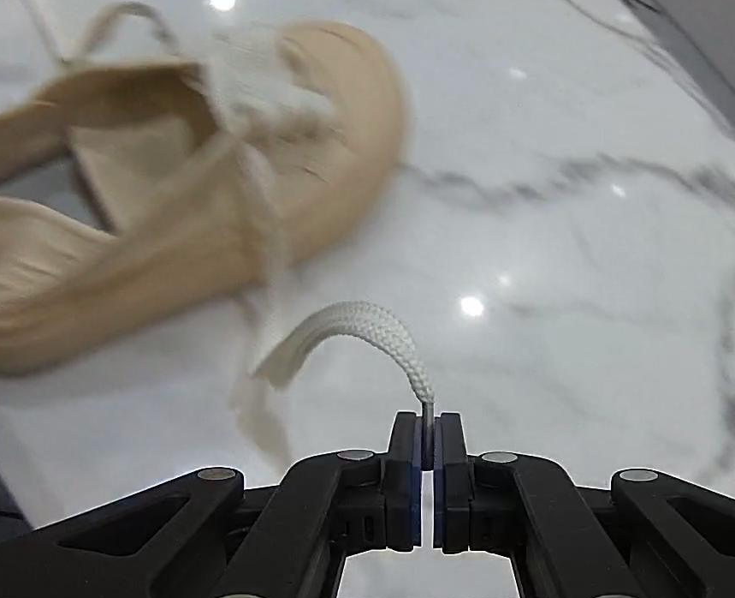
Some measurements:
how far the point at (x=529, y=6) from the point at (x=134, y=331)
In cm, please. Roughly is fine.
38 cm

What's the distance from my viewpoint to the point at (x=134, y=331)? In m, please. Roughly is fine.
0.28 m

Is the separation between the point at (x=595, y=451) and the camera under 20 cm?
No

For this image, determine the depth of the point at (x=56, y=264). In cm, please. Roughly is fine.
21 cm

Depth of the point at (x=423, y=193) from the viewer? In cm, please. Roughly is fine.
35 cm

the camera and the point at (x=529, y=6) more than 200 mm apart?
Yes

